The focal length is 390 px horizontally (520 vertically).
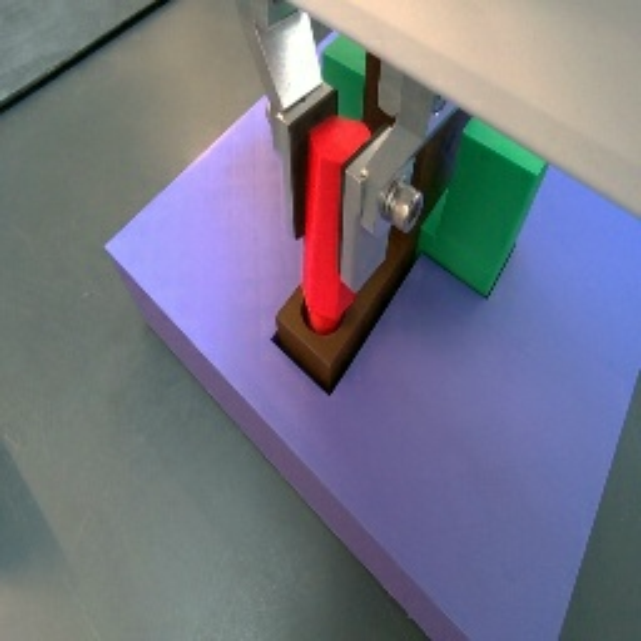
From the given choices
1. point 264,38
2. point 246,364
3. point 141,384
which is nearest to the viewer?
point 264,38

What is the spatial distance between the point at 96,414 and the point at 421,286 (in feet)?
0.614

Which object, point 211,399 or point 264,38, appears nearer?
point 264,38

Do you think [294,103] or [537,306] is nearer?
[294,103]

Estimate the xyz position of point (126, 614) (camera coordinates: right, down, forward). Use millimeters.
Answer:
(-87, 103, 181)

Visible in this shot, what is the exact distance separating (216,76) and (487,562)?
0.352 m

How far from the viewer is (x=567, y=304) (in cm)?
17.9

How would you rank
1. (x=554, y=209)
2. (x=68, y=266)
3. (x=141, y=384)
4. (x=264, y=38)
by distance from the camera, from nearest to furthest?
(x=264, y=38)
(x=554, y=209)
(x=141, y=384)
(x=68, y=266)

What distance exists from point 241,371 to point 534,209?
164mm

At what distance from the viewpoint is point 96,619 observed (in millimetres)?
180

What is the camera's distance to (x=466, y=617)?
5.08 inches

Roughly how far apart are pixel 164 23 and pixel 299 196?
1.154 feet

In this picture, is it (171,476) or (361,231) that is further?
(171,476)

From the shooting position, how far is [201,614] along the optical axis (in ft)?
0.589

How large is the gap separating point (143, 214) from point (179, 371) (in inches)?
2.78

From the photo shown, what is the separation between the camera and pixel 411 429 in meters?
0.157

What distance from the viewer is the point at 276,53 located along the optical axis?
0.121 meters

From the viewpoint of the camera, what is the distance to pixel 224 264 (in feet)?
0.641

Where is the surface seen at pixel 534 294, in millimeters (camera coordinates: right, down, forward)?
(104, -9, 182)

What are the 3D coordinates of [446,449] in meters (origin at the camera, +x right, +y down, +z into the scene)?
(0.052, 0.038, 0.153)

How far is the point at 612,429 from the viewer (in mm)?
154

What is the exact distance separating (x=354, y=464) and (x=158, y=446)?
0.389 ft

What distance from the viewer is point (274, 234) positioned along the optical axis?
0.203m
